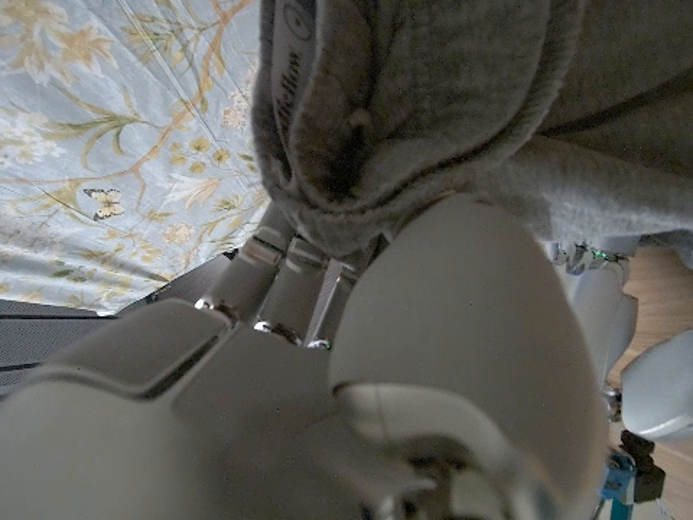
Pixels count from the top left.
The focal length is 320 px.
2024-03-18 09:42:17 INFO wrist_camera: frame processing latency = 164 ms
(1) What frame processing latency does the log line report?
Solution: The log line reports a frame processing latency of 164 ms.
(2) Compute the norm of the vector from pixel (75, 45) to the point at (46, 130). Report lengths in metres. Roughly is fine.
Solution: 0.12 meters
(3) Compare the depth of the point at (46, 130) and pixel (661, 266); which is closer to the camera?
Solution: pixel (661, 266)
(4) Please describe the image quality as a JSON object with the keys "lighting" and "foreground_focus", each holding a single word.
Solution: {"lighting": "dim", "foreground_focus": "blurry"}
(5) How far are pixel (145, 81) and pixel (172, 175) from each other in metres? Roughly is fine.
Solution: 0.18 meters
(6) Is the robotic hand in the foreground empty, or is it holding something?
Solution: Holding something
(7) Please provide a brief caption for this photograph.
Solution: Robotic hand gripping grey fabric
